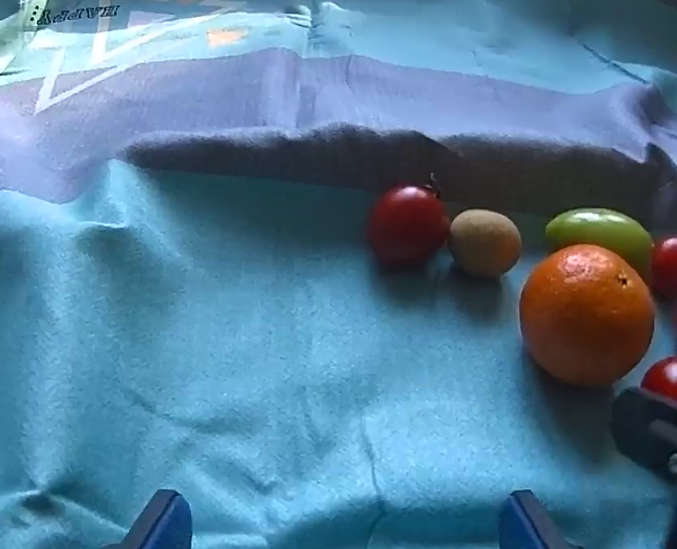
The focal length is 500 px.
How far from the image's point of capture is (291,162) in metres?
0.184

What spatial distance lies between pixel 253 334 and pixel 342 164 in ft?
0.240

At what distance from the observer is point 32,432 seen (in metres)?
0.099

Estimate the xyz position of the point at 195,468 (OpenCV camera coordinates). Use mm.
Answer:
(-40, 52, 125)

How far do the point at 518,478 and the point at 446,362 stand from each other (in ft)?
0.148

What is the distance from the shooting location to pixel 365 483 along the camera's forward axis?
12.0 centimetres

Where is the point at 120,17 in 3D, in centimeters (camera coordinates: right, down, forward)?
(-17.9, -22.4, 35.3)

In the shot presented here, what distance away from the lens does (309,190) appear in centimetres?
18.5

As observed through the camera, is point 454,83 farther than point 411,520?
Yes

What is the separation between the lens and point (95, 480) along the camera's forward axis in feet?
0.339

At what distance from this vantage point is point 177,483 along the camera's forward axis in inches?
4.78

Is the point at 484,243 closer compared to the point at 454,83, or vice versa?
the point at 484,243

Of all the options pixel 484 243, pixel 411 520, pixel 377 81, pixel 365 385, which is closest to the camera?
pixel 411 520

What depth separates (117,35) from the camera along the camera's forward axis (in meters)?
0.331

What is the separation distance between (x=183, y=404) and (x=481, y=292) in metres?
0.109

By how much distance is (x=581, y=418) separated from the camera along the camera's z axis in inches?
5.56

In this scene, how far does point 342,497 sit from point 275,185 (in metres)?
0.113

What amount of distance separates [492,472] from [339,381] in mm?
52

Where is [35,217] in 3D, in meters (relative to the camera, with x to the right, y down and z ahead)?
(-0.102, -0.024, 0.148)

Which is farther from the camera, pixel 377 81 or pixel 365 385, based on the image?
pixel 377 81

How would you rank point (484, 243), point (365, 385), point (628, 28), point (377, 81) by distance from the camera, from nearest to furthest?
point (365, 385) < point (484, 243) < point (377, 81) < point (628, 28)

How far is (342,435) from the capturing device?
0.446ft

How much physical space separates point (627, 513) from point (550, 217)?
0.126 m
